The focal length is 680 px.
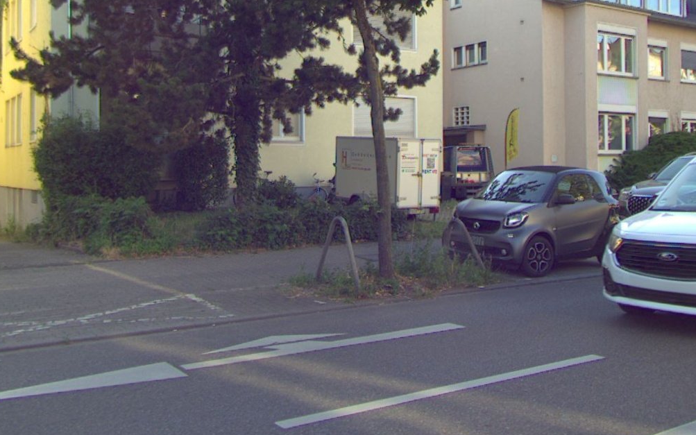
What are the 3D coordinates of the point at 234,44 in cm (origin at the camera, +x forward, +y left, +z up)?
(1350, 232, 339)

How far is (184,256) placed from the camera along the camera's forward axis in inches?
423

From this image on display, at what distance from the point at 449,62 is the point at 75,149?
20.7 m

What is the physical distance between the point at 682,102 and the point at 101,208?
30.0 metres

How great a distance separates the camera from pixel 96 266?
9611mm

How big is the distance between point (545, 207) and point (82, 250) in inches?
290

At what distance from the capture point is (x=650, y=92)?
1256 inches

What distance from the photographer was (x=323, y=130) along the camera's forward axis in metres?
21.7

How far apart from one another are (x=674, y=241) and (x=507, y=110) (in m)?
17.7

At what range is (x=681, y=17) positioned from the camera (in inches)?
1245

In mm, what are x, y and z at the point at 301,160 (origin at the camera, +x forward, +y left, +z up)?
(21263, 1498, 1711)

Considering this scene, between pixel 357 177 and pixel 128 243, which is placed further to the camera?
pixel 357 177

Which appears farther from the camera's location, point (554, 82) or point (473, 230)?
point (554, 82)

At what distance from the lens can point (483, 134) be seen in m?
29.9

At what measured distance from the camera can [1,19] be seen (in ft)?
73.9

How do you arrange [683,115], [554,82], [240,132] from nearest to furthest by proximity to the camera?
[240,132], [554,82], [683,115]

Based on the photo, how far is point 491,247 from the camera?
1034 centimetres

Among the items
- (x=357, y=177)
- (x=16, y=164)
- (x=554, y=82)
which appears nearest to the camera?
(x=357, y=177)

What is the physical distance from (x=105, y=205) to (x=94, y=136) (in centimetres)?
347

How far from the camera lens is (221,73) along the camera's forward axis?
13140 millimetres

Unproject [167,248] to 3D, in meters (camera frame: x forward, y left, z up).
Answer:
(11.15, 3.00, -0.49)

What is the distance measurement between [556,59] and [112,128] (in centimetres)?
2017
